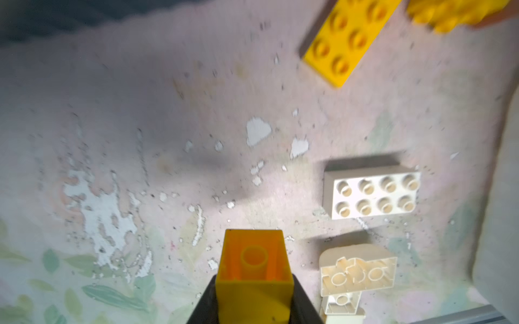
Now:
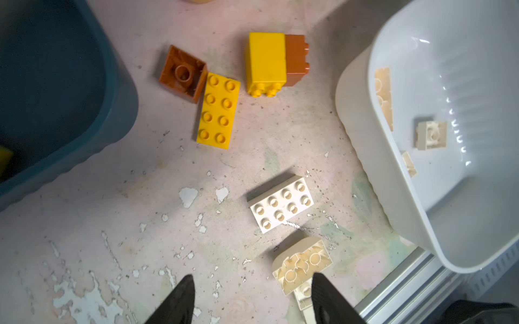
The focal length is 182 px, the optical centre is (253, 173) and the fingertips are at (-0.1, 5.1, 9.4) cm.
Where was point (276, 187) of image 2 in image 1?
[372, 170]
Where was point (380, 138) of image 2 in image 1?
out of view
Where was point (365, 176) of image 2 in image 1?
[482, 204]
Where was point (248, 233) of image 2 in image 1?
[306, 209]
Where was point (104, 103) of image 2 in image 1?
out of view
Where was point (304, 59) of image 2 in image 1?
out of view
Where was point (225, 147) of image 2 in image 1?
[337, 83]
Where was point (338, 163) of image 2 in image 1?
[459, 173]
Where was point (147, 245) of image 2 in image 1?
[186, 171]
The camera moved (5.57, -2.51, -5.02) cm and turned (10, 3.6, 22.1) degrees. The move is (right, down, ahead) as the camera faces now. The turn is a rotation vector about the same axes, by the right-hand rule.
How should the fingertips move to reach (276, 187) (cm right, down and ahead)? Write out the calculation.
Match in image 1: (372, 170)
Lens distortion: small
Corrected for the turn = (372, 170) rotated by (-10, -3.6, -22.1) degrees = (352, 160)
Disparity in x = 352 - 276 = 76 px
Pixels from centre = 352 - 253 = 99 px
Depth = (focal length · move right - pixels from centre · move ahead) / disparity = (182 · 5.57 - 99 · (-5.02)) / 76 = (1013.74 - (-496.98)) / 76 = 1510.72 / 76 = 19.9 cm
Right of the camera = (x - centre x) · depth / focal length = (276 - 253) · 19.9 / 182 = 2.5 cm
Down from the camera = (y - centre y) · depth / focal length = (187 - 173) · 19.9 / 182 = 1.5 cm
From the fingertips = (right, down, depth) - fingertips = (2.5, 1.5, 19.9) - (-0.1, 5.1, 9.4) = (2.6, -3.6, 10.5) cm
Between the fingers? no
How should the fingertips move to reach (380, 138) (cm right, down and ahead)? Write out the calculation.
Match in image 1: out of view, so can't triangulate
Depth ≈ 15.7 cm
Right of the camera = (x - centre x) · depth / focal length = (380 - 253) · 15.7 / 182 = 11.0 cm
Down from the camera = (y - centre y) · depth / focal length = (138 - 173) · 15.7 / 182 = -3.0 cm
From the fingertips = (right, down, depth) - fingertips = (11.0, -3.0, 15.7) - (-0.1, 5.1, 9.4) = (11.1, -8.1, 6.3) cm
Between the fingers? no
